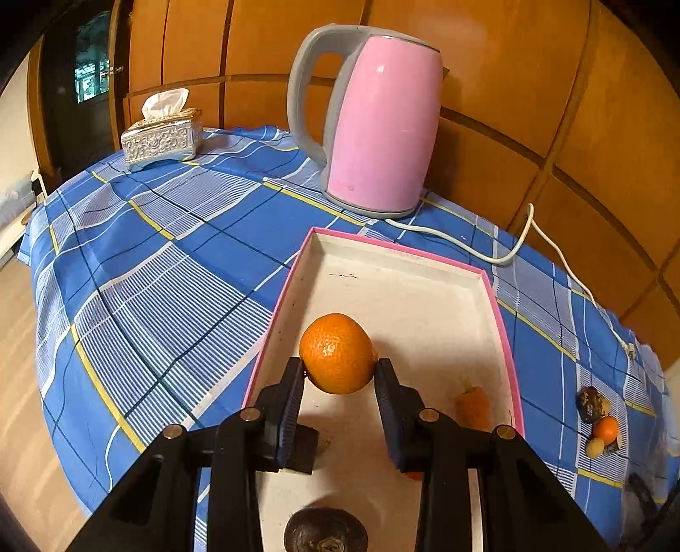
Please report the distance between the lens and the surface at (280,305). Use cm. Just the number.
18.1
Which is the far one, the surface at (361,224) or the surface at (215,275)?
surface at (361,224)
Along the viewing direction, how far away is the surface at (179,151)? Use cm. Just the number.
39.7
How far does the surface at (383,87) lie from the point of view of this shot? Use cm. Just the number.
20.9
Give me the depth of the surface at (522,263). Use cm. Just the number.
34.3
